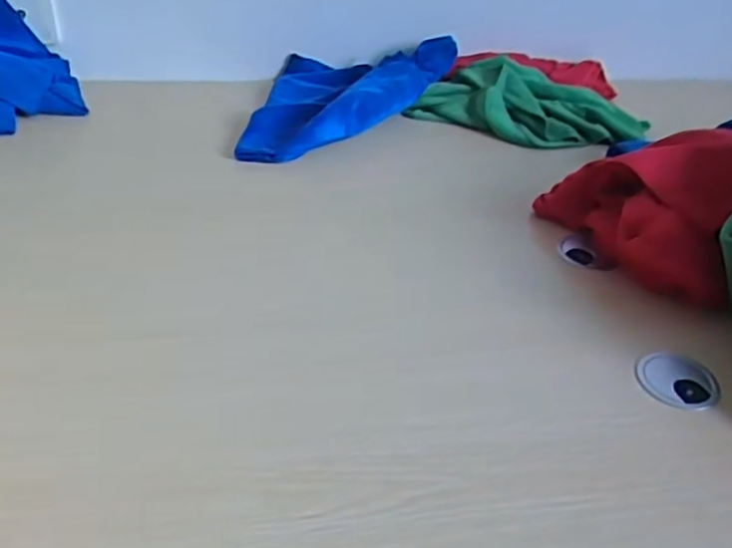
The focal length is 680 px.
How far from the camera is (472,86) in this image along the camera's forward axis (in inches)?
42.16

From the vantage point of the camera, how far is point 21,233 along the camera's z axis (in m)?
0.753

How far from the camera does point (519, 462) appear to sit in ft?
1.733

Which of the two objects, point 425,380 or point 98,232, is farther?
point 98,232

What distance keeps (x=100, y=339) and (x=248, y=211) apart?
225mm

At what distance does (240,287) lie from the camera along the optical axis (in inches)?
29.90

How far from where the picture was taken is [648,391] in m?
0.599

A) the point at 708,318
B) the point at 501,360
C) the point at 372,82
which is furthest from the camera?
the point at 372,82

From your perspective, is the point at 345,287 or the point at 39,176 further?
the point at 39,176

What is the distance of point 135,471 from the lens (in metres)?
0.506

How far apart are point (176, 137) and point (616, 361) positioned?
641mm

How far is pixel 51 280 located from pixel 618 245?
1.993 ft

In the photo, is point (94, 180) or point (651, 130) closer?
point (94, 180)

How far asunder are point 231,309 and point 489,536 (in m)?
0.391

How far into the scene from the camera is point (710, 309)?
0.681 m

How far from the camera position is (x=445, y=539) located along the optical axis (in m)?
0.456

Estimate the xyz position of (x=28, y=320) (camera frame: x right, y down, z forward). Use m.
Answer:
(-0.345, 0.047, 0.699)

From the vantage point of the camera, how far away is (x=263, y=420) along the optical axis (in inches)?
25.96

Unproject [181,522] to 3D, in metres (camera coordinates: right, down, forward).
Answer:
(-0.124, 0.167, 0.458)

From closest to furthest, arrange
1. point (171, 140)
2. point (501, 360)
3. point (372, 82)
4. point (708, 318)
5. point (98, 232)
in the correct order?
point (501, 360) < point (708, 318) < point (98, 232) < point (171, 140) < point (372, 82)

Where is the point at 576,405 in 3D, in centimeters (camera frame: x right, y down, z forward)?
(17.8, 11.1, 57.6)

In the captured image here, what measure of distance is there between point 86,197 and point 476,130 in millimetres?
582

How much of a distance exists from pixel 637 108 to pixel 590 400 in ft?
2.622
